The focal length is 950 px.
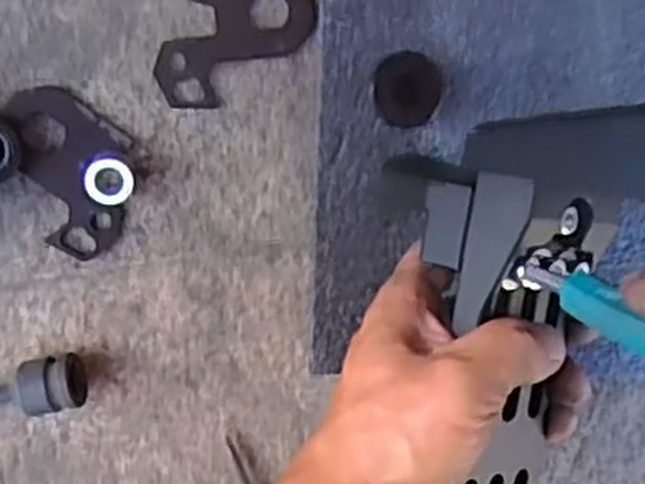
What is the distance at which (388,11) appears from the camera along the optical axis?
0.418 meters

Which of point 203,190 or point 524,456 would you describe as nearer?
point 524,456

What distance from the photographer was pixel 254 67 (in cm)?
42.0

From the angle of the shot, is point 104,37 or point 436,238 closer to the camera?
point 436,238

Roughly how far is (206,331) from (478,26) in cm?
18.2

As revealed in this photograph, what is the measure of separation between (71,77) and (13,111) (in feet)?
0.094

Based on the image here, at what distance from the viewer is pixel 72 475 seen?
430mm

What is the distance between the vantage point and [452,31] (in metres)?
0.422

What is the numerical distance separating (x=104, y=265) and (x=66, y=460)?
0.301 ft

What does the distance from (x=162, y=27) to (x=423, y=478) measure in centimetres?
22.0

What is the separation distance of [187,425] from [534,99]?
8.47 inches

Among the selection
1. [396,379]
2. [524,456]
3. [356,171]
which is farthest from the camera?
[356,171]

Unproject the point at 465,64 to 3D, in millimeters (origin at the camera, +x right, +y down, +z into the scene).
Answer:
(63, -78, 424)

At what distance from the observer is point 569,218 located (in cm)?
35.4

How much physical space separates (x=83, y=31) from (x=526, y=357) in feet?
0.754

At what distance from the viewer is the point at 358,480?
0.327 m

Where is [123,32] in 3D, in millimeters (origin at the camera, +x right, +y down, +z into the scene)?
(-86, -91, 410)

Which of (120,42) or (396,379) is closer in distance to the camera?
(396,379)

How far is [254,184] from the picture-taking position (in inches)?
16.76

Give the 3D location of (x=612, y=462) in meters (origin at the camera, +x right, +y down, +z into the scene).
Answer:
(0.140, 0.106, 0.463)

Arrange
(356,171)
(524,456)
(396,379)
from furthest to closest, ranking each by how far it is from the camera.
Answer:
(356,171), (524,456), (396,379)

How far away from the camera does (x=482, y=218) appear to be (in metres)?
0.347

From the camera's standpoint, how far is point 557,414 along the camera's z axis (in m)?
0.382
